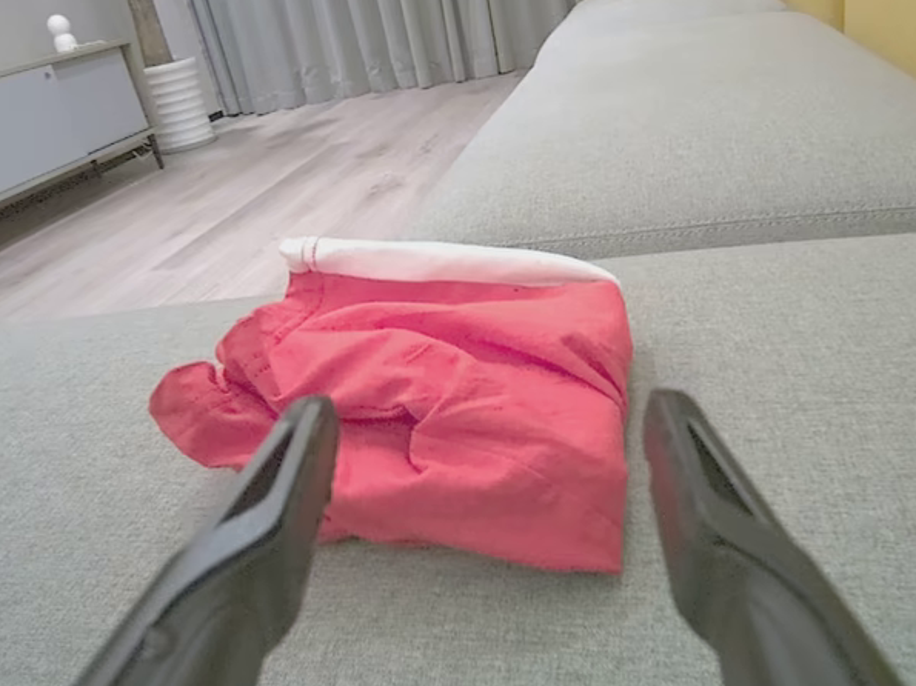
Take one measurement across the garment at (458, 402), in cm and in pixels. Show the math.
Physical size ~ 15.2 cm
Opposite edges: (164, 378), (624, 417)
Size in pixels = sqrt((624 - 164)**2 + (417 - 378)**2) = 462 px
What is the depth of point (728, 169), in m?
0.638
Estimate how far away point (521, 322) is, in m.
0.277
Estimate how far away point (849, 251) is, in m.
0.411
